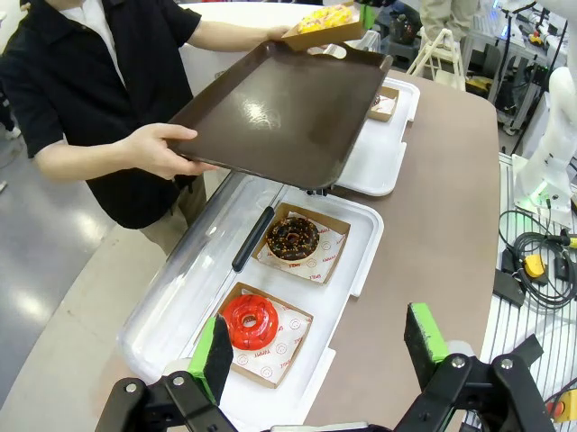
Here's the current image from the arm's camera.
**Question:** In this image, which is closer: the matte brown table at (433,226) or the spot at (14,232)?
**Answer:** I'd say the matte brown table at (433,226).

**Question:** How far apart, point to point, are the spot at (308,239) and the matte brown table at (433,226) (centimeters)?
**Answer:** Somewhere around 28.5 centimeters.

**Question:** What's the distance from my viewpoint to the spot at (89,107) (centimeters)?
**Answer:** Roughly 47.7 centimeters from the viewpoint.

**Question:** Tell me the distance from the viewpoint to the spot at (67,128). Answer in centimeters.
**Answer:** Roughly 47.5 centimeters from the viewpoint.

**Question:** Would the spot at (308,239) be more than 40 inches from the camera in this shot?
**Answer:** No.

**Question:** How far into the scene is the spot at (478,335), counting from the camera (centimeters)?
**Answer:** The camera is 50.0 centimeters from the spot at (478,335).

